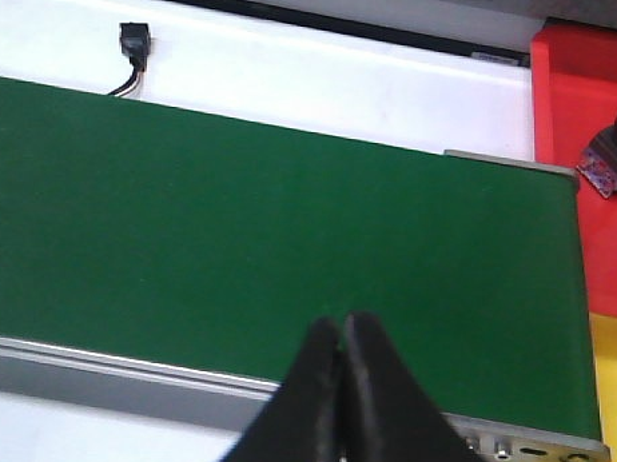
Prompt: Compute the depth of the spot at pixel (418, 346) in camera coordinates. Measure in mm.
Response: 306 mm

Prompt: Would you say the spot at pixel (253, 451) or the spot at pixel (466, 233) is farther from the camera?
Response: the spot at pixel (466, 233)

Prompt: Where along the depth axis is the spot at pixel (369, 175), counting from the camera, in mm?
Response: 358 mm

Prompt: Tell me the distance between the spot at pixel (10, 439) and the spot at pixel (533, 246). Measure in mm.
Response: 280 mm

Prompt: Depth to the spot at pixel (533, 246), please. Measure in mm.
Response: 340 mm

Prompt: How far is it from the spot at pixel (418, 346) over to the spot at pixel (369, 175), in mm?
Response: 100 mm

